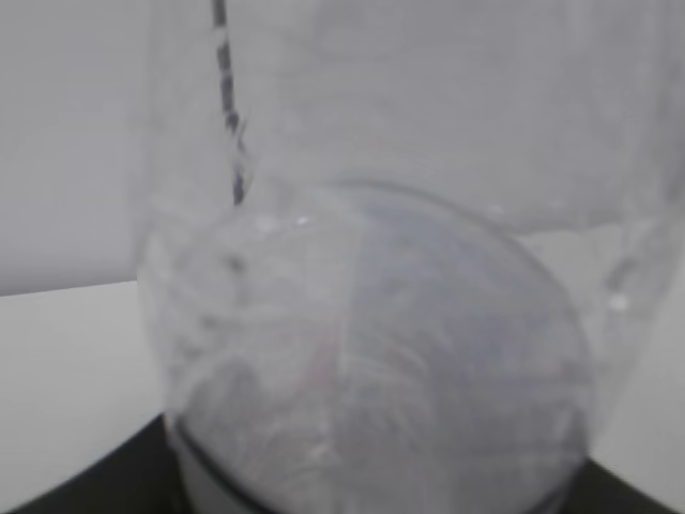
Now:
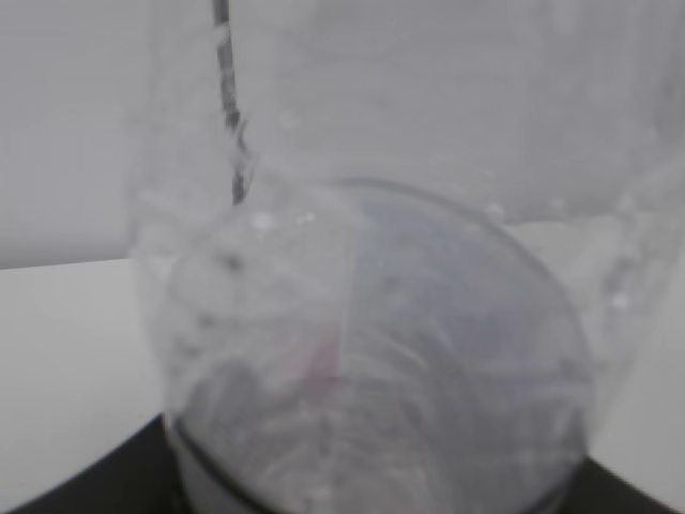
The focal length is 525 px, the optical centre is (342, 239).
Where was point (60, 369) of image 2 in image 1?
[99, 378]
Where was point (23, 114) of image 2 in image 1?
[55, 161]
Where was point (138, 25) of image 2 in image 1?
[154, 85]
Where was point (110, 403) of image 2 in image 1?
[145, 404]
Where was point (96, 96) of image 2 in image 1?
[118, 145]
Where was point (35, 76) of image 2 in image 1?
[66, 129]
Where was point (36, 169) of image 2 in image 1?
[66, 207]
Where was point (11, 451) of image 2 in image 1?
[68, 445]
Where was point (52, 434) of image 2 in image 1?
[101, 430]
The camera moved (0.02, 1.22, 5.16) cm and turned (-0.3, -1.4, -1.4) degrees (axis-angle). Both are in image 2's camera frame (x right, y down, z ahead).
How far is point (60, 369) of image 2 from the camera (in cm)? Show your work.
Same point in image 1: (99, 378)
Lens distortion: small
With the camera's turn undone = (99, 378) rotated by (0.3, 1.4, 1.4) degrees = (111, 368)
Shift in x = 111 - 60 = 51 px
Pixels from centre = 111 - 342 = -231 px
Depth = (focal length * move right - pixels from centre * move ahead) / shift = (525 * 0.02 - (-231) * 5.16) / 51 = (10.5 - (-1191.96)) / 51 = 1202.46 / 51 = 23.6 cm
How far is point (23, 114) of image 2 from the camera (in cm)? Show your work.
Same point in image 1: (55, 161)
Lens distortion: small
With the camera's turn undone = (55, 161) rotated by (0.3, 1.4, 1.4) degrees = (73, 152)
Shift in x = 73 - 23 = 50 px
Pixels from centre = 73 - 342 = -269 px
Depth = (focal length * move right - pixels from centre * move ahead) / shift = (525 * 0.02 - (-269) * 5.16) / 50 = (10.5 - (-1388.04)) / 50 = 1398.54 / 50 = 28.0 cm
